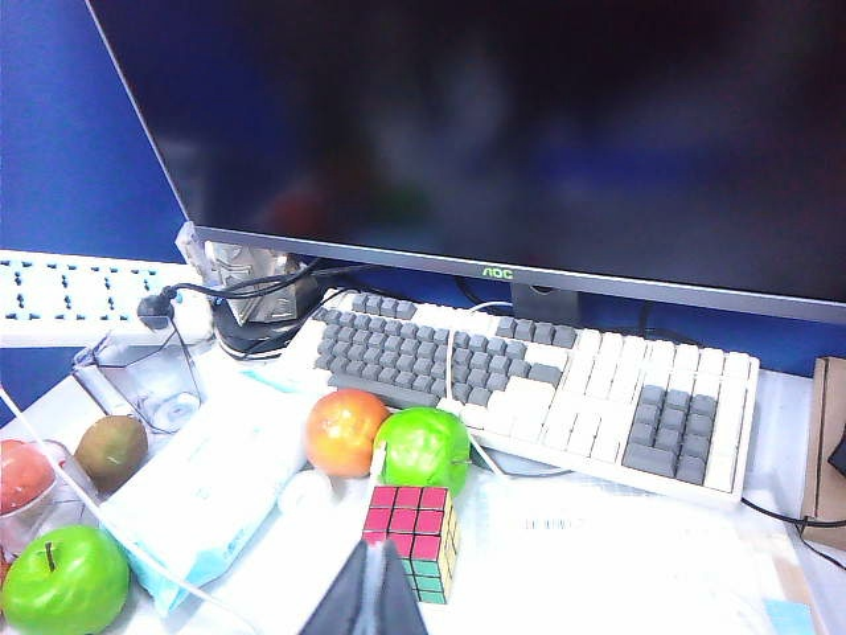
Q: Mirror this picture across its vertical midline: is the monitor now right or left of centre?
A: left
Q: Laying a cloth over one half of the frame, right or left, which half leaves the monitor covered?
A: right
